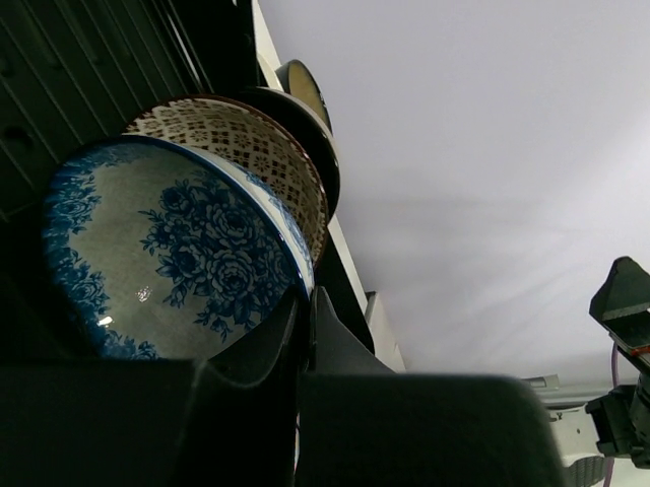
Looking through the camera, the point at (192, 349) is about 18 cm away.
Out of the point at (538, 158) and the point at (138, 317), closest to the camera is the point at (138, 317).
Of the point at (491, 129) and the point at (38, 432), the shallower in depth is the point at (38, 432).
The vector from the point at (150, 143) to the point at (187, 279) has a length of 7 cm.
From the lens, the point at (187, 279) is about 18 cm away.
